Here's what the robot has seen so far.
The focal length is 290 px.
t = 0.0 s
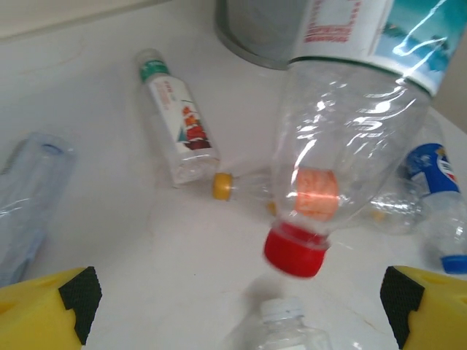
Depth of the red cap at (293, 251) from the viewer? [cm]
Roughly 14.3 cm
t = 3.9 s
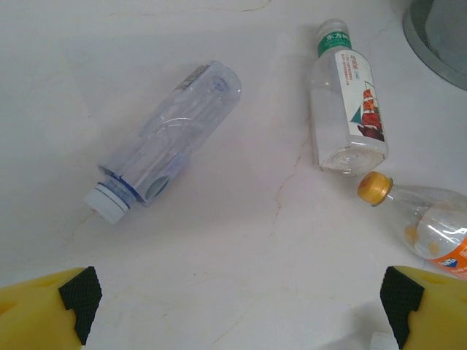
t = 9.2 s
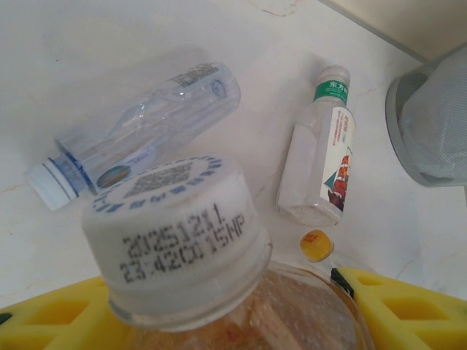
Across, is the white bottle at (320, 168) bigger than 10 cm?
No
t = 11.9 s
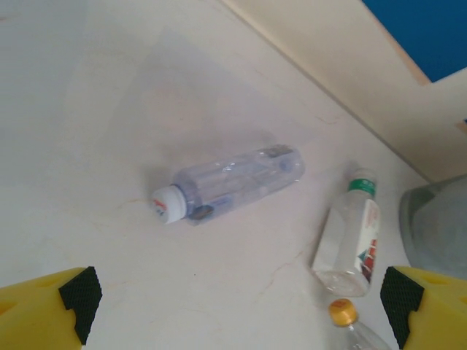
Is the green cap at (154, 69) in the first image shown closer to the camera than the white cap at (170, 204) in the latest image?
No
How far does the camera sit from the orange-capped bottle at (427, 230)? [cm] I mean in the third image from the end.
Roughly 26.4 cm
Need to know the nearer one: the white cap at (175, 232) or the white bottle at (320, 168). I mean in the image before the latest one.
The white cap
